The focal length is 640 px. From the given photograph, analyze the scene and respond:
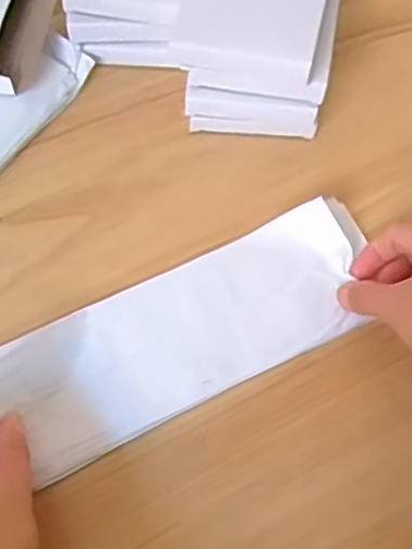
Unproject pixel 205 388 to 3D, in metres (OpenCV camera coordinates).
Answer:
(0.000, 0.069, 0.379)

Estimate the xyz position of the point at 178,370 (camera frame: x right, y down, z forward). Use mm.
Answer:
(-17, 59, 382)

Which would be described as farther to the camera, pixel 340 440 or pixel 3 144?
pixel 3 144

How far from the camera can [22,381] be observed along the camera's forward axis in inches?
14.16

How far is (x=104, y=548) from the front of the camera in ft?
1.11

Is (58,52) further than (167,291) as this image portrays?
Yes

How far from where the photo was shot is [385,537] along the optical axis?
347mm

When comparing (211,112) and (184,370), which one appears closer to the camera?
(184,370)

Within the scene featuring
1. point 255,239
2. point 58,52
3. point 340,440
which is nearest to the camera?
point 340,440

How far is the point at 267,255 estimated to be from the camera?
411 mm

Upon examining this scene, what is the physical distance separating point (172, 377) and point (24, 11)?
0.923 ft

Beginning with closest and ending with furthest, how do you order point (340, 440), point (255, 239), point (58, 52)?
point (340, 440), point (255, 239), point (58, 52)

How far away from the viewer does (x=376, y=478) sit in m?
0.36

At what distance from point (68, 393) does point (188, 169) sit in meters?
0.18

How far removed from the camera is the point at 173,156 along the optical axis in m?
0.45

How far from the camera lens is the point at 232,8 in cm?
42.5

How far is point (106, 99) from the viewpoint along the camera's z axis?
1.524 ft

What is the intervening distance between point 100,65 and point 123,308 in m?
0.19

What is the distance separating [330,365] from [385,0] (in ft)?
0.94

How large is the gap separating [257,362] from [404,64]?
24.5cm

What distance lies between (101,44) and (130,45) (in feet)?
0.07

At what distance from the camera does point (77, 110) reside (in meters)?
0.46

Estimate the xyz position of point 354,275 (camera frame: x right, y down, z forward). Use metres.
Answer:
(0.092, 0.001, 0.403)
